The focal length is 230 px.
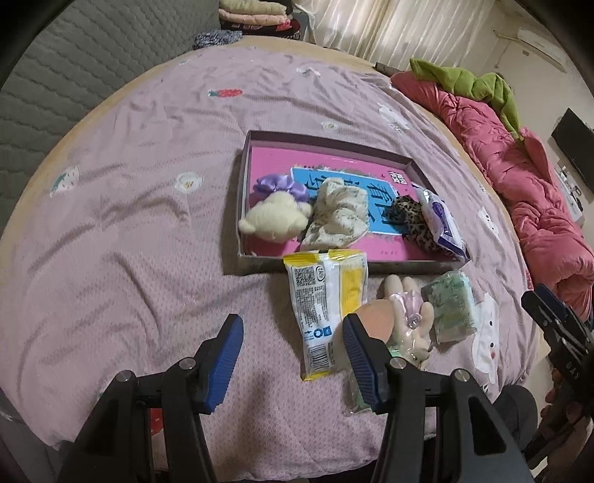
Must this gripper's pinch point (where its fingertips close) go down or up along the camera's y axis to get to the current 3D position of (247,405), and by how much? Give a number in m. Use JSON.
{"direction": "down", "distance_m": 0.086}

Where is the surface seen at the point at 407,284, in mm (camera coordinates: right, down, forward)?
(124, 26, 230)

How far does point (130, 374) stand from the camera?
0.201 feet

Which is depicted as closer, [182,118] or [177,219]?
[177,219]

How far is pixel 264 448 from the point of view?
145 mm

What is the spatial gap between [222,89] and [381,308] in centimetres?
53.2

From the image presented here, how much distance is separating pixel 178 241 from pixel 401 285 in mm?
239

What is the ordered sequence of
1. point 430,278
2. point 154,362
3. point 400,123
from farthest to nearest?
1. point 400,123
2. point 430,278
3. point 154,362

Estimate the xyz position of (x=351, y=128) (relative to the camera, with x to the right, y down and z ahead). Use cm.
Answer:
(11.6, -26.8, 40.0)

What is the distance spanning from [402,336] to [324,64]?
0.966 m

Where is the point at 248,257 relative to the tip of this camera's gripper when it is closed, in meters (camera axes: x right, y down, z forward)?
(-0.039, -0.037, 0.059)

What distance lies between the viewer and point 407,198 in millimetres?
283

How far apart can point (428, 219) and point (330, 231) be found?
0.463ft

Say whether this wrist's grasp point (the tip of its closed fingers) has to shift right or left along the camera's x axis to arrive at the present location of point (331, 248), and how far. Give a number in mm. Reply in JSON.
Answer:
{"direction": "right", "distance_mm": 33}

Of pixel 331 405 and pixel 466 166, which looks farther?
pixel 466 166

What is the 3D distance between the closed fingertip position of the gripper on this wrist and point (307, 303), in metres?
0.054

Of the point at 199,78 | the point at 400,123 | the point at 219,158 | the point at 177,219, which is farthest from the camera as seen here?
the point at 400,123

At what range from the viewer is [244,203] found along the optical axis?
0.248m

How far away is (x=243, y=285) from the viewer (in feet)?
0.648

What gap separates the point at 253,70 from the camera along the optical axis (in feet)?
1.534

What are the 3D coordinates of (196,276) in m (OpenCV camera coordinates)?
(-0.089, 0.015, 0.193)

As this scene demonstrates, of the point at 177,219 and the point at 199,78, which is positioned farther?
the point at 199,78

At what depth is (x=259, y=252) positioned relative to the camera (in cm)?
21.7

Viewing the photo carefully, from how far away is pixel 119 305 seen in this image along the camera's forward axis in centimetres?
16.2

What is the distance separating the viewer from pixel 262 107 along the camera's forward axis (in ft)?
1.237

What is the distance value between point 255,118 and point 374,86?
618 millimetres

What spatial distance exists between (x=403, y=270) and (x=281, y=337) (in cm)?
15.2
